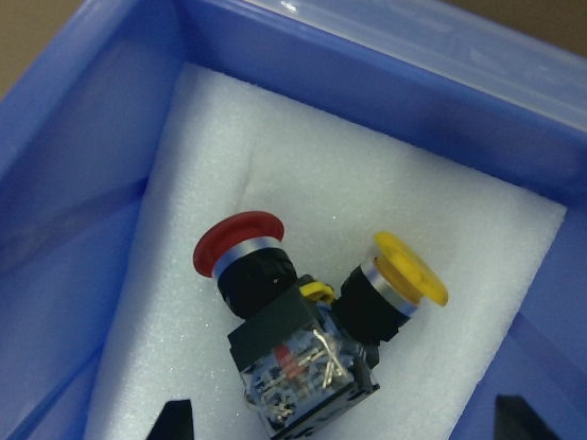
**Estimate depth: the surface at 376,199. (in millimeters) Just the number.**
210

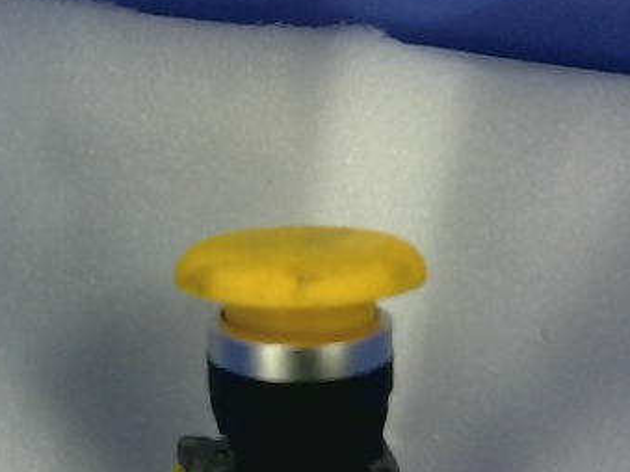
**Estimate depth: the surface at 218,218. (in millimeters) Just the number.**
170

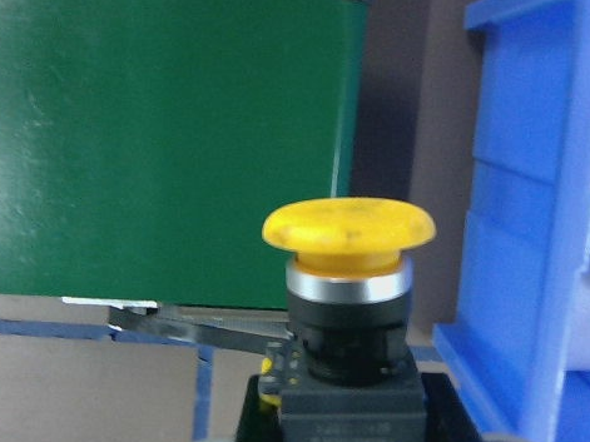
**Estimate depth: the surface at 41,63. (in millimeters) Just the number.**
262

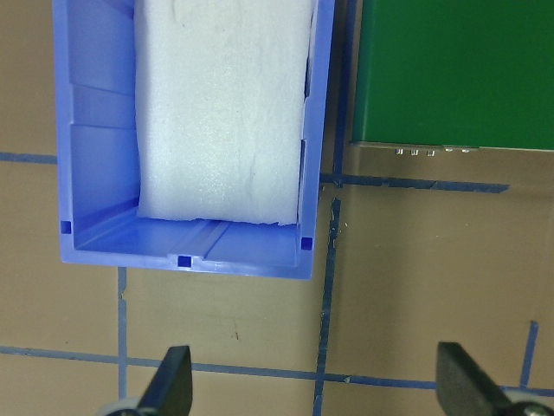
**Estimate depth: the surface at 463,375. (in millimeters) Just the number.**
123

